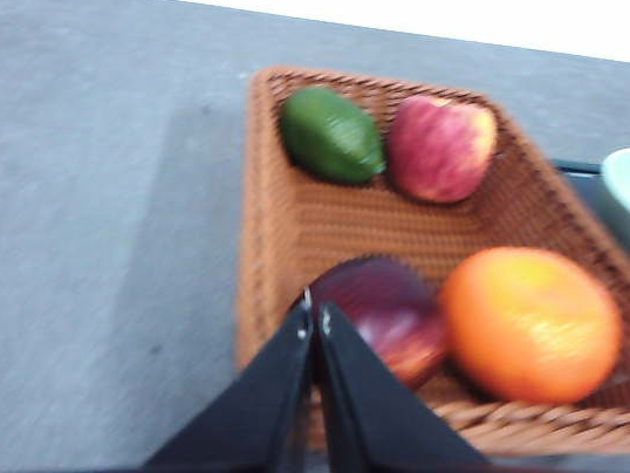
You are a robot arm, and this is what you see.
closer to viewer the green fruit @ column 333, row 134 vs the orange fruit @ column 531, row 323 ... the orange fruit
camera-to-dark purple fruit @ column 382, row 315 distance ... 0.208 m
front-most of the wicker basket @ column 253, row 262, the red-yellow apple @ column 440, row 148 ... the wicker basket
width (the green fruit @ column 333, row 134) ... 0.056 m
